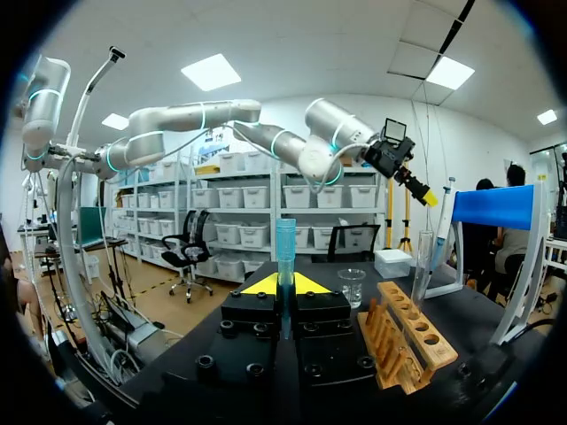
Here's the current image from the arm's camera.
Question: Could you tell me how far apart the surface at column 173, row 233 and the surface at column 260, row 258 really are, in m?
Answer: 1.3

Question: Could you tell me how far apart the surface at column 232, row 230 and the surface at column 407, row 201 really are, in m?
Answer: 2.0

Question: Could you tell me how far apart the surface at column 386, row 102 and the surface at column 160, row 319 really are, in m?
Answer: 3.8

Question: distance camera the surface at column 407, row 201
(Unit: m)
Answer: 1.8

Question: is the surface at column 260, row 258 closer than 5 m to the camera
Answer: Yes

